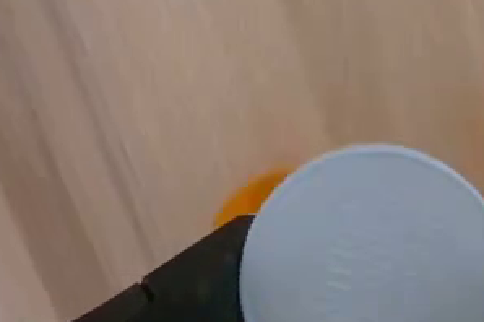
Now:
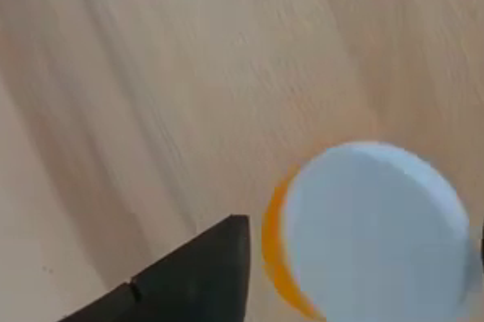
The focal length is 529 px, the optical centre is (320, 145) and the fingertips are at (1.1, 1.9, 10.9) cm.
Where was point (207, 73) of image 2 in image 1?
[165, 84]
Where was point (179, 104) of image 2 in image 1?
[135, 112]
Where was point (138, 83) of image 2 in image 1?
[97, 89]
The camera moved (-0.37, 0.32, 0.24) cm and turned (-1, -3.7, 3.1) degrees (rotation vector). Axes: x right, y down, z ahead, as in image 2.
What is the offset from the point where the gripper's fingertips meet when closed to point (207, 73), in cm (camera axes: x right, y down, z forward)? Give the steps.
In image 1: (165, 84)
Lens distortion: small
With the camera's turn undone = (165, 84) rotated by (1, 3.7, -3.1) degrees = (198, 83)
Parallax in y = 83 - 73 = 10 px
Pixels from centre = 83 - 145 = -62 px
Depth = (focal length * move down - pixels from centre * move ahead) / parallax = (529 * 0.32 - (-62) * 0.24) / 10 = (169.28 - (-14.88)) / 10 = 184.16 / 10 = 18.4 cm
Right of the camera = (x - centre x) * depth / focal length = (207 - 320) * 18.4 / 529 = -3.9 cm
Down from the camera = (y - centre y) * depth / focal length = (73 - 145) * 18.4 / 529 = -2.5 cm
Offset = (right, down, depth) - fingertips = (-3.9, -2.5, 18.4) - (1.1, 1.9, 10.9) = (-5.0, -4.4, 7.5) cm
Would closing now pinch that exact spot? no
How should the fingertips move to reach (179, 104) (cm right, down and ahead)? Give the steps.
In image 1: (135, 112)
Lens distortion: small
With the camera's turn undone = (135, 112) rotated by (1, 3.7, -3.1) degrees = (171, 112)
Parallax in x = 171 - 179 = -8 px, too small to triangulate
Depth ≈ 18.9 cm
Right of the camera = (x - centre x) * depth / focal length = (179 - 320) * 18.9 / 529 = -5.0 cm
Down from the camera = (y - centre y) * depth / focal length = (104 - 145) * 18.9 / 529 = -1.5 cm
Offset = (right, down, depth) - fingertips = (-5.0, -1.5, 18.9) - (1.1, 1.9, 10.9) = (-6.1, -3.4, 8.0) cm
Would closing now pinch that exact spot? no
